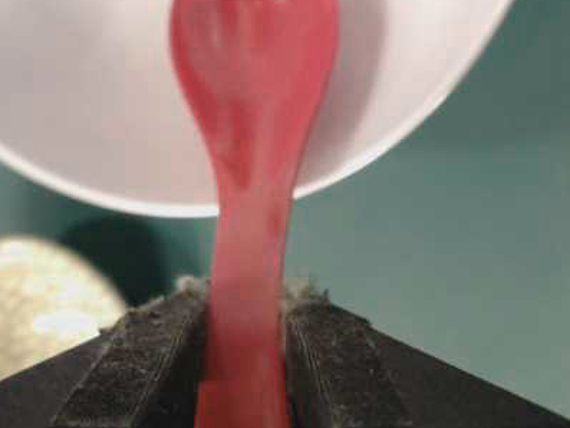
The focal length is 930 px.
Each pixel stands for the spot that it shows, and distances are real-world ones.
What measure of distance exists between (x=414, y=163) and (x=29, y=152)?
0.344ft

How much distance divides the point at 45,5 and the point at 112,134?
4.2 centimetres

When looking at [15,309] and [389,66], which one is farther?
[15,309]

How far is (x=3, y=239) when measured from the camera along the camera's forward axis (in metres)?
0.28

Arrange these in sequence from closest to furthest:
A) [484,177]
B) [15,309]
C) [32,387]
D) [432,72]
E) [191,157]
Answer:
[32,387], [432,72], [191,157], [484,177], [15,309]

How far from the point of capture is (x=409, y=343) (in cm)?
27.8

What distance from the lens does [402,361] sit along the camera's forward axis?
11.3cm

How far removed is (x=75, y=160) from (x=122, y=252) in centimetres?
8.2

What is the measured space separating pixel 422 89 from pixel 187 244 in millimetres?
121

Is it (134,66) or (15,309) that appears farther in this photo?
(15,309)

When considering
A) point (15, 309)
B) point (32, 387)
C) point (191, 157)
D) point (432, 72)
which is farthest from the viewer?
point (15, 309)

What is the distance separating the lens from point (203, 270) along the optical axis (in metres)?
0.29

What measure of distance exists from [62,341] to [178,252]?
0.05 meters

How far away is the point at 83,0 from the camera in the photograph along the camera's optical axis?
244mm

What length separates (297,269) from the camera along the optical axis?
0.28 m

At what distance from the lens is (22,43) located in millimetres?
234

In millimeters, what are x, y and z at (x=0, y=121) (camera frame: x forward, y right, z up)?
(221, -67, 22)

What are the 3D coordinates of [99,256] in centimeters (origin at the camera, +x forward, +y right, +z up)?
(30.2, -6.0, -1.4)

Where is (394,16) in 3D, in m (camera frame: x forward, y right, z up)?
(0.216, 0.025, 0.045)

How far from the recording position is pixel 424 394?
10.2 cm

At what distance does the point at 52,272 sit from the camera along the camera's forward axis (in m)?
0.28

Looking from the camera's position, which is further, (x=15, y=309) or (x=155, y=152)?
(x=15, y=309)

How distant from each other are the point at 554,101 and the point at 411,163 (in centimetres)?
4.1
